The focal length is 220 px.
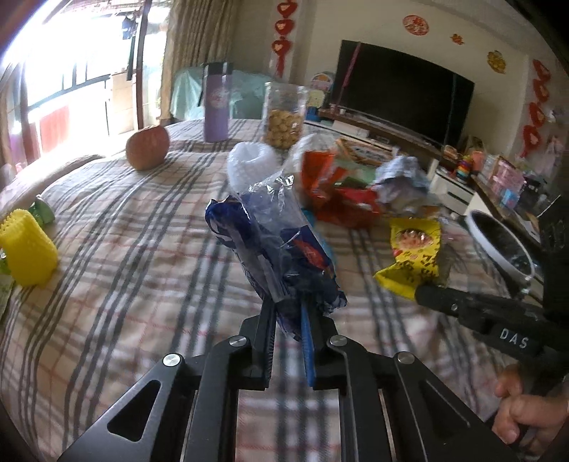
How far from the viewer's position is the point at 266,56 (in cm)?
177.5

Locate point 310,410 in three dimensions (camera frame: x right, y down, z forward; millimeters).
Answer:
(14, 107, 110)

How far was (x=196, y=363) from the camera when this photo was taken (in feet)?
0.218

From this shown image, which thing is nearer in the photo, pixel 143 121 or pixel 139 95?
pixel 139 95

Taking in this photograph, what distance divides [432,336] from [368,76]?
6.560 feet

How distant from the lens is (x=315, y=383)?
0.207 ft

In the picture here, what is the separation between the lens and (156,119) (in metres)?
1.829

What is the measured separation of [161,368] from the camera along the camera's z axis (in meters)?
0.058

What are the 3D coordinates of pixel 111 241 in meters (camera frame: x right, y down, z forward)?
(-0.194, -0.003, 0.183)

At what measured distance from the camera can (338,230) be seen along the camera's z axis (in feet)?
0.815

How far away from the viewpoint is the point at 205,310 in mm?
155

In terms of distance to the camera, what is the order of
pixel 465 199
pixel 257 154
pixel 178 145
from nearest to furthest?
pixel 257 154
pixel 178 145
pixel 465 199

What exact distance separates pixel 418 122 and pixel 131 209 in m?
1.946

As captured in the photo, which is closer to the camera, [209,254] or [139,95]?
[209,254]

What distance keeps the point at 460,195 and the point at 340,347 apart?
1.878 metres

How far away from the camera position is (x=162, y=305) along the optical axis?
150mm

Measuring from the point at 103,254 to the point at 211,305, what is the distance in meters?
0.138
